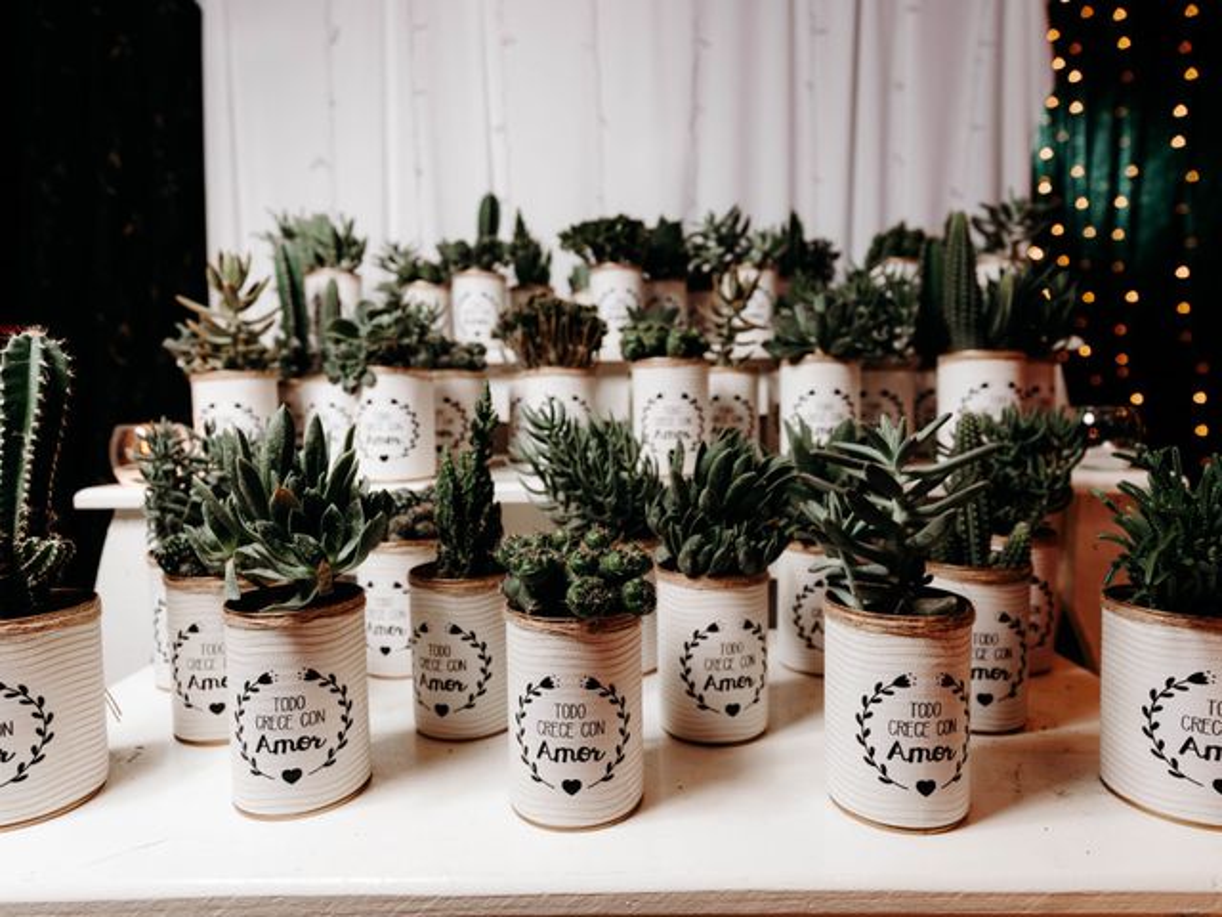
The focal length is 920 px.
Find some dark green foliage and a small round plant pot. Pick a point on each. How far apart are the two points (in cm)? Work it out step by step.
Dark green foliage: at (285, 514), depth ≈ 51.8 cm
Small round plant pot: at (898, 715), depth ≈ 49.2 cm
Offset in the image plane ≈ 35.4 cm
Depth offset = 51.8 - 49.2 = 2.6 cm
Distance = √(offset in the image plane² + depth offset²) = √(35.4² + 2.6²) = 35.5 cm
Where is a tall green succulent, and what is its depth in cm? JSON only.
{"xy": [468, 503], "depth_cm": 61.3}
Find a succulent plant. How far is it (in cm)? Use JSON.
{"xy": [886, 516], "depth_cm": 50.4}
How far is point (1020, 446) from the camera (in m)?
0.697
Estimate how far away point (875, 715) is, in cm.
49.6
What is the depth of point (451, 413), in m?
0.833
